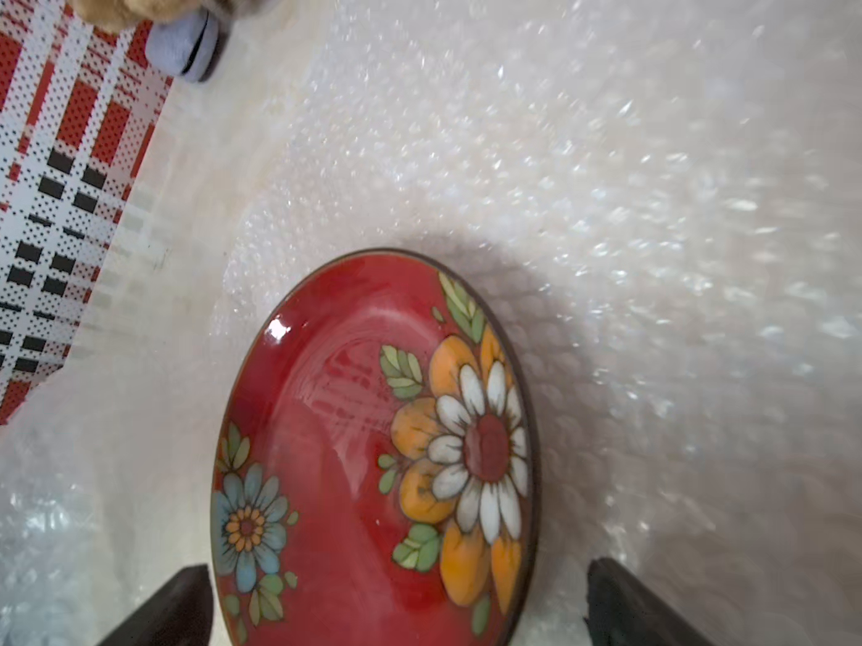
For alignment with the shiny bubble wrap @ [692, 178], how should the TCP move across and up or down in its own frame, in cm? 8.1 cm to the right, 8.0 cm up
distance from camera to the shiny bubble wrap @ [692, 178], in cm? around 11.3 cm
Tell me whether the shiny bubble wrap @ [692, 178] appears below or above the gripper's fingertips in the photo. above
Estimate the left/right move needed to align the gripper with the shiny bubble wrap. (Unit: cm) 8.1 cm to the right
